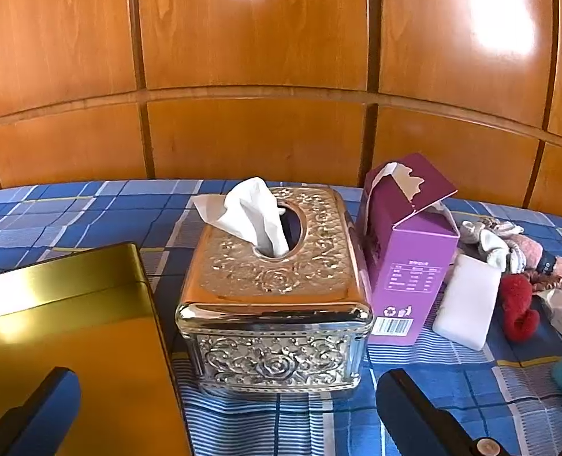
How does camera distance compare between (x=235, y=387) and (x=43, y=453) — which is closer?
(x=43, y=453)

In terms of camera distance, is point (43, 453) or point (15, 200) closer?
point (43, 453)

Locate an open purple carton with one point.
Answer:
(410,254)

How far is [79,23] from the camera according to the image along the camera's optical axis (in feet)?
1.55

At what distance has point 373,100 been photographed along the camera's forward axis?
22.22 inches

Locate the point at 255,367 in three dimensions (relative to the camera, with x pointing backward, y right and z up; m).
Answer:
(-0.215, -0.015, -0.089)

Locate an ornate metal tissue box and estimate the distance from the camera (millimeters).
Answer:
(278,310), 197 millimeters

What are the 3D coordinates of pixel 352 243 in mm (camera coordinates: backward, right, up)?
(-250, 51, -10)

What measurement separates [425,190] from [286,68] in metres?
0.38

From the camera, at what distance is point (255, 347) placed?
0.678 ft

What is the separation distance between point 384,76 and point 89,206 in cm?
53.0

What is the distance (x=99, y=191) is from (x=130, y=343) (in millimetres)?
368

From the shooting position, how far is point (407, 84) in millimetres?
546

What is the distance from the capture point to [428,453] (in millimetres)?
69

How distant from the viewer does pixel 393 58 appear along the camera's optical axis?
525 mm

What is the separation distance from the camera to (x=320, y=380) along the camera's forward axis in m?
0.22

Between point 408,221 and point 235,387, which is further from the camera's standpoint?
point 408,221

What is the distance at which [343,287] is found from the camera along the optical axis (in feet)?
0.68

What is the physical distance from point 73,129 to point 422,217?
613 mm
